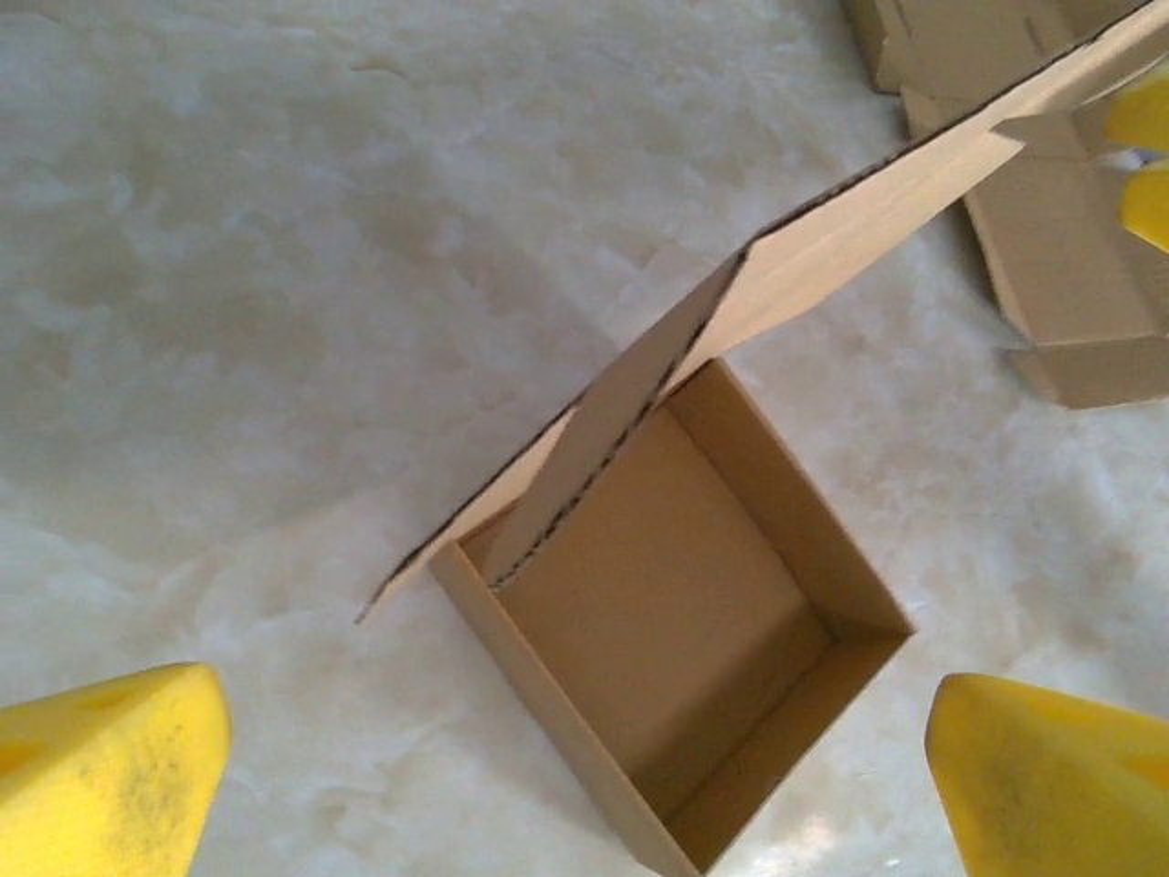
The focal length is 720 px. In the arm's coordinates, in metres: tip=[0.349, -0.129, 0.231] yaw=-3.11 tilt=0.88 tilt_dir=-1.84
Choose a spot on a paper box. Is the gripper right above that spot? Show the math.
Paper box: at (660, 580)
Going straight down, the gripper lands at: (390, 719)
Gap right in the image ≈ 0.117 m
Gap up in the image ≈ 0.062 m
Image right, in the arm's axes = (cos(yaw), sin(yaw)) = (cos(-3.11), sin(-3.11)) = (-1.000, -0.032)
Image up, in the arm's axes = (-sin(yaw), cos(yaw)) = (0.032, -1.000)
Move = gap right × image right + gap up × image up = 0.117 × (-1.000, -0.032) + 0.062 × (0.032, -1.000) = (-0.115, -0.066) m
Goal = tip + move = (0.349, -0.129) + (-0.115, -0.066) = (0.234, -0.195) m
Length of the move = √((-0.115)² + (-0.066)²) = 0.133 m
Lined up (within 0.02 m)? 0.133 ≥ 0.02, so no
